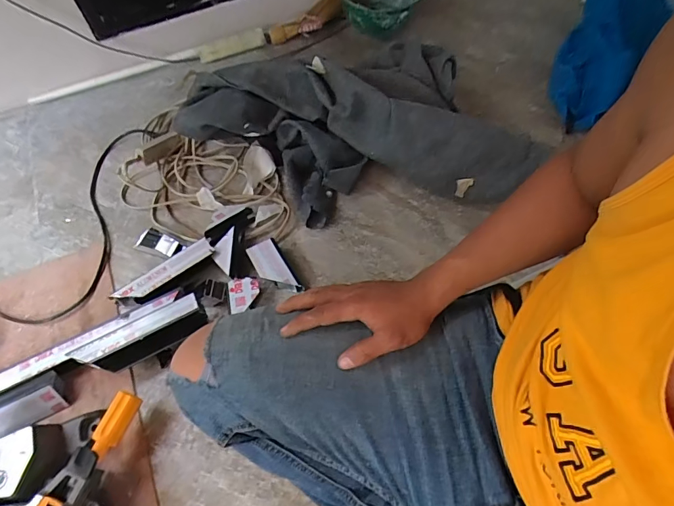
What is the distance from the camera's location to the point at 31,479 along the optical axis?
57.8cm

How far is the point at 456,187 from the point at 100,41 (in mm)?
951

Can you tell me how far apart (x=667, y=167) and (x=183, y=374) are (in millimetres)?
480

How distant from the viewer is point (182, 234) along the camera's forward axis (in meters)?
0.855

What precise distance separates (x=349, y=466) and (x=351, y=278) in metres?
0.408

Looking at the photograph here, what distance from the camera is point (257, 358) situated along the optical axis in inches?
17.92

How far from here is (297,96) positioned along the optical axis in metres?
0.844

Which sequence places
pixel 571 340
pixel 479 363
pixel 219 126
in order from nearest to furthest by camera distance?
pixel 571 340 < pixel 479 363 < pixel 219 126

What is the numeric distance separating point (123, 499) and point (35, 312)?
40.2cm

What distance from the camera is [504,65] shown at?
3.585 ft

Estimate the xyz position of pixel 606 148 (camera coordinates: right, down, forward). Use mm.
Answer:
(260, -101, 391)

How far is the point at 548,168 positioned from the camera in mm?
452

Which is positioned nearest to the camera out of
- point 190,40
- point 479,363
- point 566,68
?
point 479,363

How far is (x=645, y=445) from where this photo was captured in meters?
0.252

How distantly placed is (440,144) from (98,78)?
894 mm

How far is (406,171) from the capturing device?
896 millimetres

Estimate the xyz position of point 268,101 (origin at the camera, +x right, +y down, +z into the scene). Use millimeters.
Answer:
(-144, -317, 848)

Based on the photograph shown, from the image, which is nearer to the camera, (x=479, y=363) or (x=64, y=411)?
(x=479, y=363)

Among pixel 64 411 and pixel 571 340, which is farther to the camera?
pixel 64 411

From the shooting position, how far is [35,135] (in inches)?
40.77

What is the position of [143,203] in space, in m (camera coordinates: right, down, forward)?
(-0.440, -0.113, 0.921)

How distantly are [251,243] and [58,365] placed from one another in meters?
0.394

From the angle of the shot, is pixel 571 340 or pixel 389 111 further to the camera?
pixel 389 111
